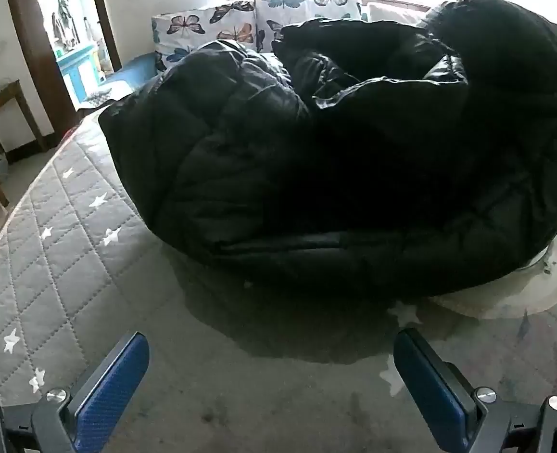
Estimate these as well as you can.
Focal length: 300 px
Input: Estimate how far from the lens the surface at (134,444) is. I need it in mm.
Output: 131 millimeters
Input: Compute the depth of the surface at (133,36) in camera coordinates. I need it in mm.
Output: 1528 millimeters
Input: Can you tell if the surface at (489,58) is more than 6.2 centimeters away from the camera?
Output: Yes
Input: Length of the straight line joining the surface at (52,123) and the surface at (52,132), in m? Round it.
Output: 0.12 meters
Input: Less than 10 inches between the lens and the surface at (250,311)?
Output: Yes
